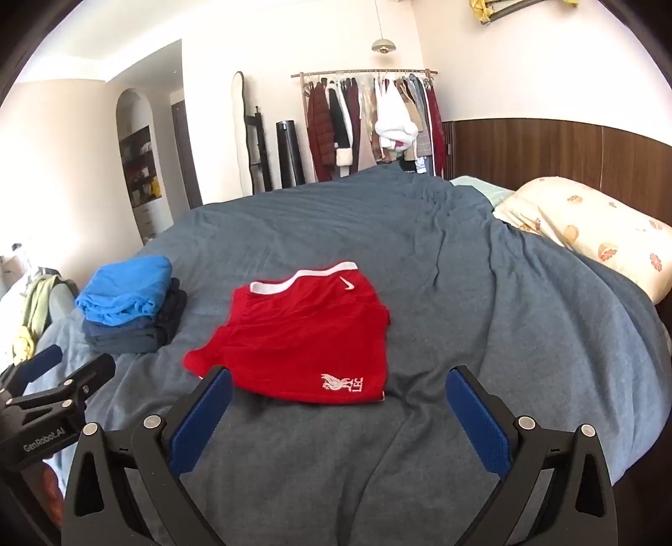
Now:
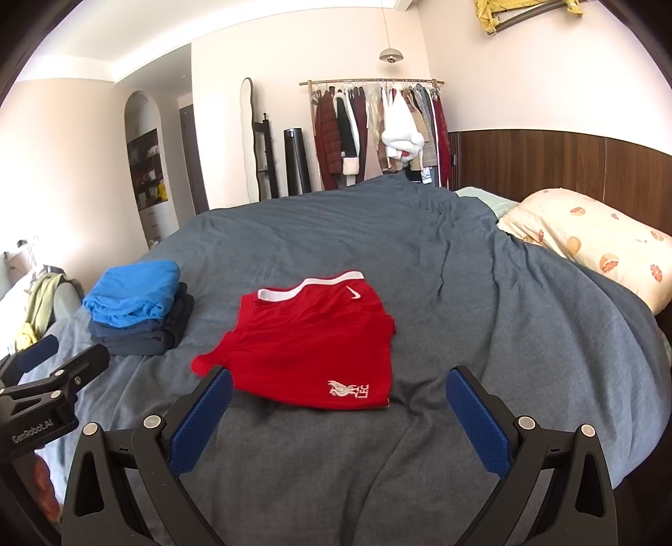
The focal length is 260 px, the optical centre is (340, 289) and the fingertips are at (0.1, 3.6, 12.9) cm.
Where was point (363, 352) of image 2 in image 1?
[357, 344]
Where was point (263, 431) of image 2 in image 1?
[255, 428]
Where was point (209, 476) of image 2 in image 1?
[202, 474]
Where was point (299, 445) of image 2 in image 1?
[292, 441]
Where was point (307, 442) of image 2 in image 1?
[300, 438]
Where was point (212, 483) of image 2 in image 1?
[206, 481]
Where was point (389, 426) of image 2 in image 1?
[384, 421]
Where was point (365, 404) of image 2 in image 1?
[359, 398]
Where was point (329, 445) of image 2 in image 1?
[323, 441]
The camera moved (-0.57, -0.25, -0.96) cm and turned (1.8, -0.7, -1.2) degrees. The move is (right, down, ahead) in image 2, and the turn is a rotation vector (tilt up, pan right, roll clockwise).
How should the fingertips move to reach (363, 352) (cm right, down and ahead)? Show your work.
In image 1: (357, 344)
Lens distortion: small
With the camera's turn undone = (357, 344) rotated by (-1.8, 0.7, 1.2) degrees = (359, 353)
Disparity in x = 359 - 363 = -4 px, too small to triangulate
Depth by eye ≈ 33.8 cm
Right of the camera ≈ 3.1 cm
Down from the camera ≈ 8.4 cm
Offset = (right, down, depth) - fingertips = (3.1, 8.4, 33.8) - (0.1, 3.6, 12.9) = (3.0, 4.8, 20.9) cm
Between the fingers? no
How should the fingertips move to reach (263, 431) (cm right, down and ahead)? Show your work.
In image 1: (255, 428)
Lens distortion: too large to triangulate
Depth by eye ≈ 24.4 cm
Right of the camera ≈ -8.4 cm
Down from the camera ≈ 15.5 cm
Offset = (right, down, depth) - fingertips = (-8.4, 15.5, 24.4) - (0.1, 3.6, 12.9) = (-8.5, 11.9, 11.5) cm
Between the fingers? no
